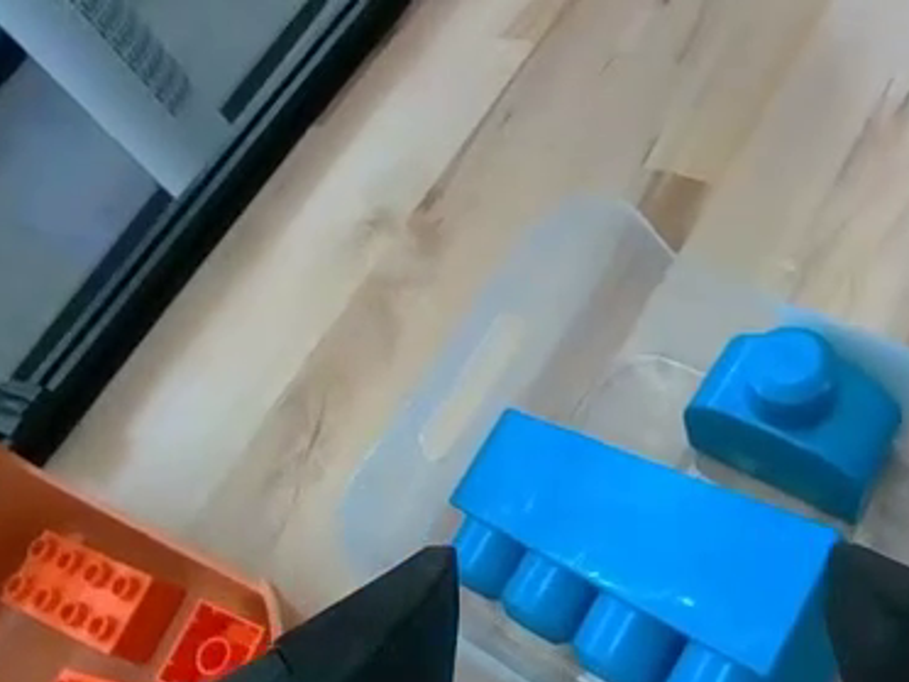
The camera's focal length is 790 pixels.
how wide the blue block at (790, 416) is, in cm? That'd be about 6.1 centimetres.
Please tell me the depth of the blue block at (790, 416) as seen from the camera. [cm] The blue block at (790, 416) sits about 23.4 centimetres away.
